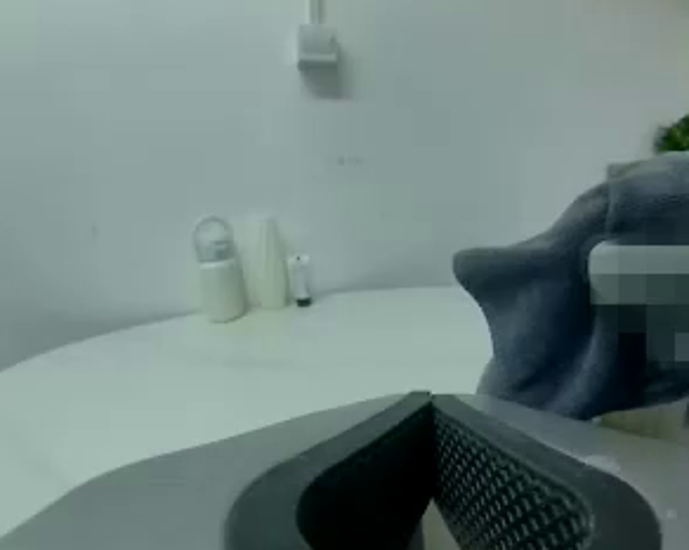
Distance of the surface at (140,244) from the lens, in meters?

About 0.767 meters.

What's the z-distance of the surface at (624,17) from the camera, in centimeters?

Somewhere near 82.9 centimeters.

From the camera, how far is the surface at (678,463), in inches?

It's roughly 2.2 inches from the lens.

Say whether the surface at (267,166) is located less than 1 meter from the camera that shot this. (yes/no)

yes

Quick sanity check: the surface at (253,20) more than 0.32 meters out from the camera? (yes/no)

yes

